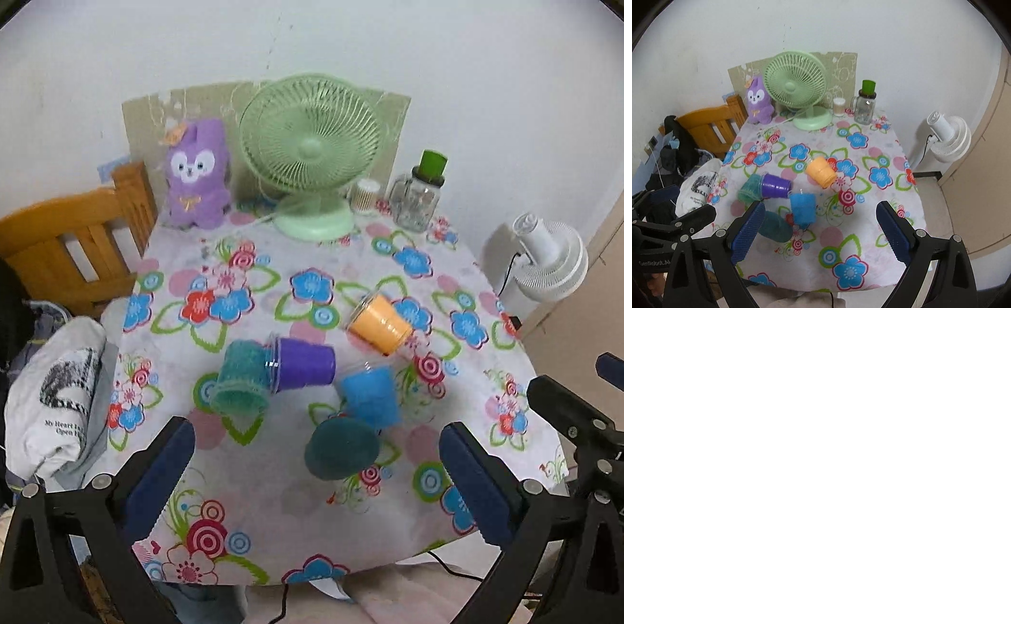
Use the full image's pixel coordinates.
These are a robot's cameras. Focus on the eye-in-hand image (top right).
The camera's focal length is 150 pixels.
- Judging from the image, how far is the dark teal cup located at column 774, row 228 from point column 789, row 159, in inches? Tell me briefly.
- Straight line: 11.1 inches.
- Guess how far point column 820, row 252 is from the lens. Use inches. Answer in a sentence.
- Point column 820, row 252 sits about 12.1 inches away.
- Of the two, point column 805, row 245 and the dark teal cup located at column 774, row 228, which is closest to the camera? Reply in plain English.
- Should be the dark teal cup located at column 774, row 228.
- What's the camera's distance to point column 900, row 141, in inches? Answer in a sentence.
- Its depth is about 33.0 inches.
